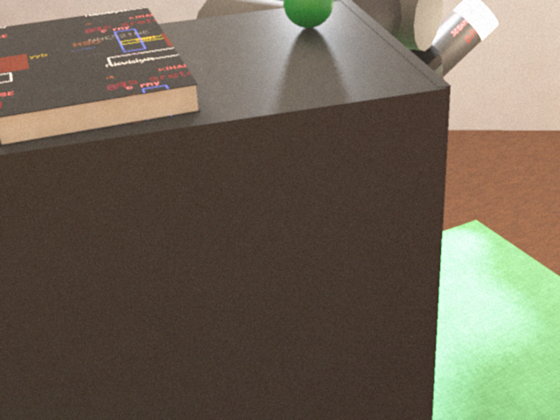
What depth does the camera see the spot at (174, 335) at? about 77.8 cm
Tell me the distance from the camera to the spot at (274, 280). about 77.5 cm
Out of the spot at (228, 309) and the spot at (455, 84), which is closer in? the spot at (228, 309)
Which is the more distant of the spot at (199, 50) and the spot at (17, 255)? the spot at (199, 50)
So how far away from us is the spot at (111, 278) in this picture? about 73.1 cm
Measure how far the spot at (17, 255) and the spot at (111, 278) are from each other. about 8.3 cm
